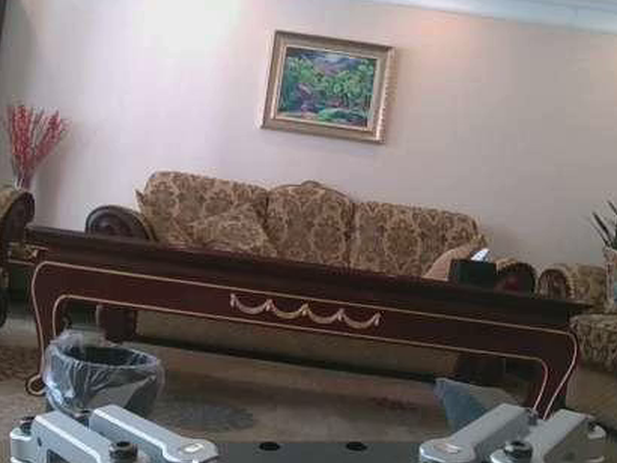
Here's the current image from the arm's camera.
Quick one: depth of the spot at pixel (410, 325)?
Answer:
5.9 ft.
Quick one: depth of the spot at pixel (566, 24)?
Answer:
13.3 ft.
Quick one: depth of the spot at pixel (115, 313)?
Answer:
7.9 ft.
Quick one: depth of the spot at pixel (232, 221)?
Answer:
11.1 ft.
